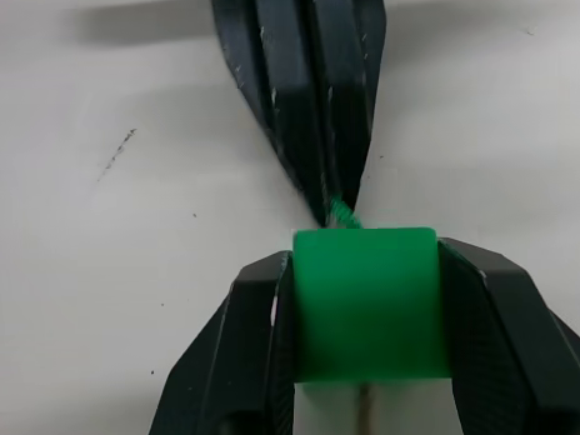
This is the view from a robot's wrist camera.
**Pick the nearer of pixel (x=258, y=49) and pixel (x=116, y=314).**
pixel (x=258, y=49)

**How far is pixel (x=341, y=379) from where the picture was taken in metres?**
0.082 m

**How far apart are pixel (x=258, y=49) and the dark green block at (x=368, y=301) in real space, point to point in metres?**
0.052 m

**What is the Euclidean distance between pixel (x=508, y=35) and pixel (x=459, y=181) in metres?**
0.055 m

